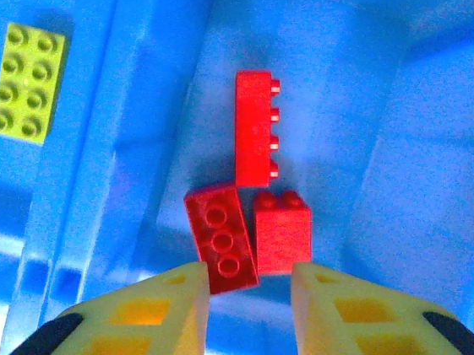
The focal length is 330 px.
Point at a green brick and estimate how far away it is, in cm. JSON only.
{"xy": [28, 80], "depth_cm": 18.4}
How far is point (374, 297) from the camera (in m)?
0.069
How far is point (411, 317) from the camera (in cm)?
6.1
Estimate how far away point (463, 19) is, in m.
0.159
